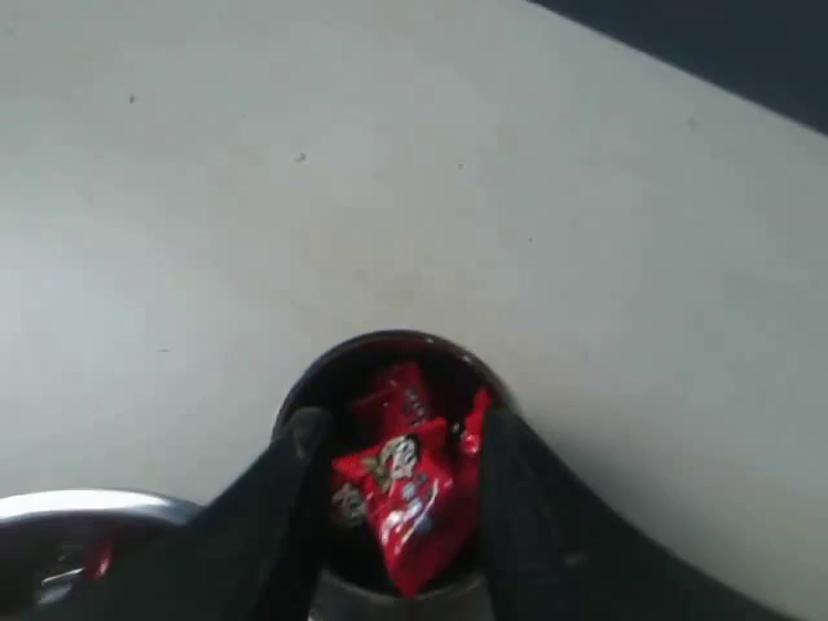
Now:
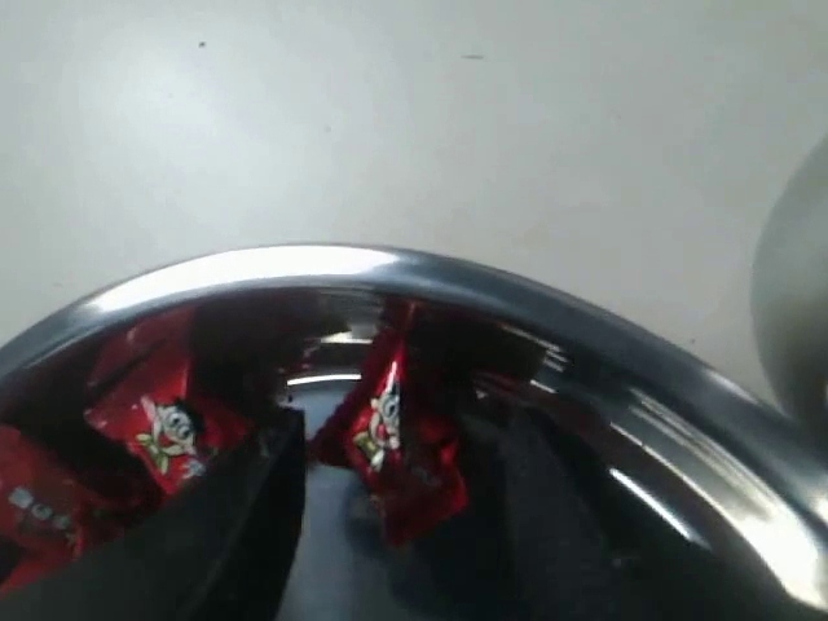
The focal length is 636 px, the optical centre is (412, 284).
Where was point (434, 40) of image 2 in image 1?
[142, 340]
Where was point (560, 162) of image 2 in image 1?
[220, 413]
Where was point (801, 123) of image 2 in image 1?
hidden
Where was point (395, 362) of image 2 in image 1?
[106, 559]
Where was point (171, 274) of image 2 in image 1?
out of view
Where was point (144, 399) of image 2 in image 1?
out of view
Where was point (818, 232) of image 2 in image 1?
hidden
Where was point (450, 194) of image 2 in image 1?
[152, 440]
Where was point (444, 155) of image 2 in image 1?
[148, 414]
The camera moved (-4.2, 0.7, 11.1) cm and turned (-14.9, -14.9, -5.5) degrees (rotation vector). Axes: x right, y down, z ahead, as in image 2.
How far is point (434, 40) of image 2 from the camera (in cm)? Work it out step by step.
Same point in image 1: (142, 340)
Lens distortion: small
With the camera's turn undone = (142, 340) rotated by (14.9, 14.9, 5.5) degrees = (323, 157)
Disparity in y = 157 − 40 = 117 px
Pixels from centre = 157 − 284 = -127 px
Depth = (focal length × move down − pixels from centre × move ahead) ÷ disparity = (636 × 0.7 − (-127) × 11.1) ÷ 117 = (445.2 − (-1409.7)) ÷ 117 = 1854.9 ÷ 117 = 15.9 cm
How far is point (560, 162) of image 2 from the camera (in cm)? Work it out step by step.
Same point in image 1: (220, 413)
Lens distortion: small
With the camera's turn undone = (220, 413) rotated by (14.9, 14.9, 5.5) degrees = (390, 233)
Disparity in x = 390 − 560 = -170 px
Pixels from centre = 390 − 412 = -22 px
Depth = (focal length × move right − pixels from centre × move ahead) ÷ disparity = (636 × (-4.2) − (-22) × 11.1) ÷ (-170) = (-2671.2 − (-244.2)) ÷ (-170) = -2427 ÷ (-170) = 14.3 cm
